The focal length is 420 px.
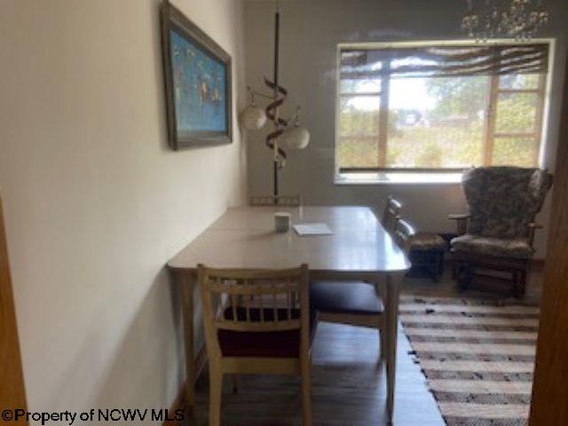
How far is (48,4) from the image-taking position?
1057 millimetres

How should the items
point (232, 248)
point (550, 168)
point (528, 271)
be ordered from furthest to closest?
point (550, 168) → point (528, 271) → point (232, 248)

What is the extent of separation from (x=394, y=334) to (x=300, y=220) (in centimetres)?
111

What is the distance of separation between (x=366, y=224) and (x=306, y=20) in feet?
7.37

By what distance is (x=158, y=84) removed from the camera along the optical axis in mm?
1802

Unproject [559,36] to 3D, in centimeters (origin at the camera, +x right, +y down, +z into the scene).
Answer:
(247, -158, 375)

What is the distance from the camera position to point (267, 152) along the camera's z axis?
4113mm

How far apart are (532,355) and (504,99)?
2.55 m

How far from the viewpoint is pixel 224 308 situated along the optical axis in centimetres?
221

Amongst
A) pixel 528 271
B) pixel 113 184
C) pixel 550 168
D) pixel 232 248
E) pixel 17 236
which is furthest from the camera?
pixel 550 168

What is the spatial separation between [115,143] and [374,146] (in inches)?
126

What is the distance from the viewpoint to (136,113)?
1590 millimetres

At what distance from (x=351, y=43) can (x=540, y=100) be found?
1874 mm

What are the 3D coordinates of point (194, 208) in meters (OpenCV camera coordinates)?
(-0.51, -0.03, 2.38)

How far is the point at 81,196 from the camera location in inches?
47.9

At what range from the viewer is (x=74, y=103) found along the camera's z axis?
1.17m

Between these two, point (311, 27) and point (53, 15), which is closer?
point (53, 15)

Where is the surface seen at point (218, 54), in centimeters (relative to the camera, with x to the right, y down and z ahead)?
(-43, -105, 278)

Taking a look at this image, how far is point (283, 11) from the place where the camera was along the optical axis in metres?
3.88

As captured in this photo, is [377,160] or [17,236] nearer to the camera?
[17,236]

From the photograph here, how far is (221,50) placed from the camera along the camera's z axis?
9.46ft

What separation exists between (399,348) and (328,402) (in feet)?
2.29
